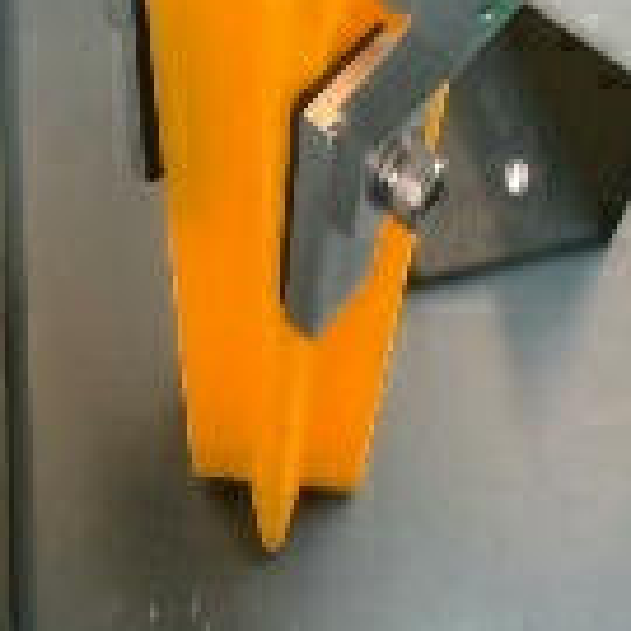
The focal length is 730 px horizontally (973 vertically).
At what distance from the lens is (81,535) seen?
223 mm

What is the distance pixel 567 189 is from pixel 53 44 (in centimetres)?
22.6

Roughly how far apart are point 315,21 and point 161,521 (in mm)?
141

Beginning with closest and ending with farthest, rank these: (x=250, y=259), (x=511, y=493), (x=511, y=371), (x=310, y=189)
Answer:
(x=310, y=189) → (x=250, y=259) → (x=511, y=493) → (x=511, y=371)

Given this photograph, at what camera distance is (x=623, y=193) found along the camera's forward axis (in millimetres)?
275

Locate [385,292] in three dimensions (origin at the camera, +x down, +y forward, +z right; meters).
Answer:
(-0.004, 0.182, 0.017)

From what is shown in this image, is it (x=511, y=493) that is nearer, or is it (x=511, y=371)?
(x=511, y=493)

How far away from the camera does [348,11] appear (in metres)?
0.13

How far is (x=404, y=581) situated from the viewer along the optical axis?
0.23 metres

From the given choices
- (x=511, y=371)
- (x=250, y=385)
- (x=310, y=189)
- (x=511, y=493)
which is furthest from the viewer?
(x=511, y=371)

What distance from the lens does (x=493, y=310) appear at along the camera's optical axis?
0.28m

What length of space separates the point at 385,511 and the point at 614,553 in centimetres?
7.0

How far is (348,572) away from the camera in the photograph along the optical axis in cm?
22.6

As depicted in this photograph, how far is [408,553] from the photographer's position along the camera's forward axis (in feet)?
0.76

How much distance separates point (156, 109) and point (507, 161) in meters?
0.18

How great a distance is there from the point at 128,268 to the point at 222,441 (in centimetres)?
8.7

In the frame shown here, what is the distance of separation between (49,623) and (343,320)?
0.374 feet

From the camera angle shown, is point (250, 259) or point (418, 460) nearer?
point (250, 259)

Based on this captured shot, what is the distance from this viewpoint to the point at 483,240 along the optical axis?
0.922 feet

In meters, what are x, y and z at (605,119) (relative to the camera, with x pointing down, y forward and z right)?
(-0.051, 0.273, 0.100)

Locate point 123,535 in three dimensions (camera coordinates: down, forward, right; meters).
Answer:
(0.053, 0.225, -0.061)

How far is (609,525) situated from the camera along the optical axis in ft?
0.79
